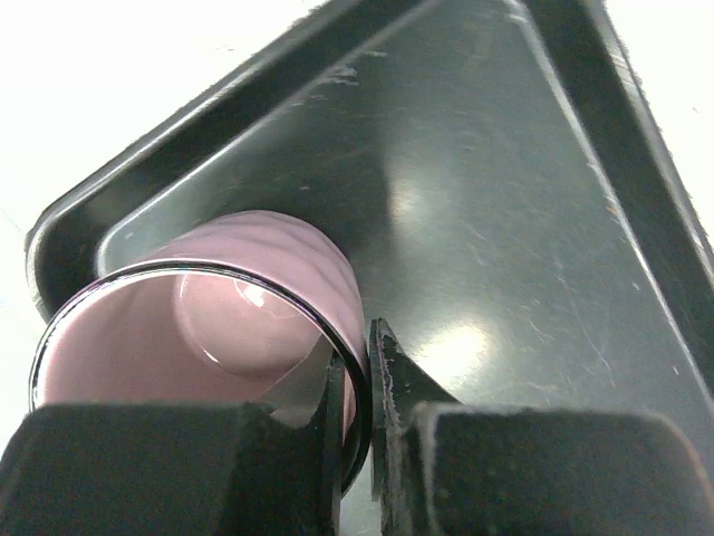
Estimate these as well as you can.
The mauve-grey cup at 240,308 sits 0.060 meters from the gripper's fingertips.
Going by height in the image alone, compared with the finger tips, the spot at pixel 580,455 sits lower.
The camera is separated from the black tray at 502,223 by 0.191 meters.
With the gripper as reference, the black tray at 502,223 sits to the right.
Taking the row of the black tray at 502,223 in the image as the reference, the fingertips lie below it.
